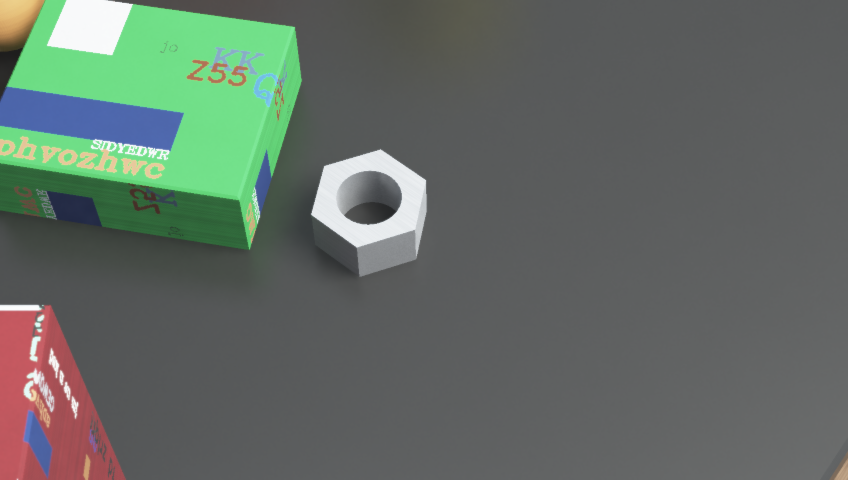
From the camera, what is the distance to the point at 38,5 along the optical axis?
49.0cm

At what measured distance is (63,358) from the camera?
0.311 metres

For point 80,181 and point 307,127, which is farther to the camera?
point 307,127

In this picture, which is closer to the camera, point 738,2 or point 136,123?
point 136,123

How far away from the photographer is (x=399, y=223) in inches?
17.66

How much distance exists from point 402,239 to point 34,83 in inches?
4.98

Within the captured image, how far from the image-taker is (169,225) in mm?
460

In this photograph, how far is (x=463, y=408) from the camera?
43.3 centimetres

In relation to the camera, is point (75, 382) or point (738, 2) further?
point (738, 2)

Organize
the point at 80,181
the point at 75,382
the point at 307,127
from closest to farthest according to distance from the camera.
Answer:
the point at 75,382 < the point at 80,181 < the point at 307,127

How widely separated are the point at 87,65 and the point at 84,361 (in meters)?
0.095

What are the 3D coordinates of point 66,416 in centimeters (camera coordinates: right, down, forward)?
(-7.5, 3.7, 31.3)

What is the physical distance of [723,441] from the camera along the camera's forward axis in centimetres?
42.6

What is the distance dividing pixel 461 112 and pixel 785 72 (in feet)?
0.363

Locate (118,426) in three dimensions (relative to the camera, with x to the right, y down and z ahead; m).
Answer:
(-0.089, 0.054, 0.431)

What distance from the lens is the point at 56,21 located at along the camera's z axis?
0.479 metres

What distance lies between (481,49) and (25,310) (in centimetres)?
24.5

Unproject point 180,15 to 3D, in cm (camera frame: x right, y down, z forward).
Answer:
(-7.9, -7.3, 48.0)

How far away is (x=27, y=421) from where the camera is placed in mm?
286

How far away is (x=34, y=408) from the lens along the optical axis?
288mm

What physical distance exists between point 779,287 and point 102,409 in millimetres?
207

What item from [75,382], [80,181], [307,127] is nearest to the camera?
[75,382]

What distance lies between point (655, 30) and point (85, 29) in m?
0.192
